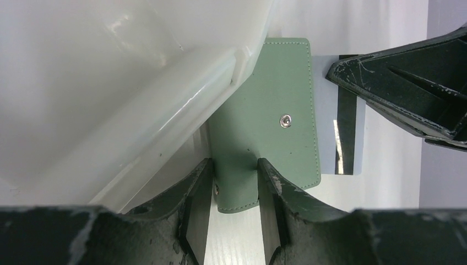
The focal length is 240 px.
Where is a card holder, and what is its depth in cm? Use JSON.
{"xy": [269, 110], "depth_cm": 14.8}
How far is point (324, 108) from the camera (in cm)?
16.5
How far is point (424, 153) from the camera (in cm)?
55.9
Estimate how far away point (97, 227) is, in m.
0.032
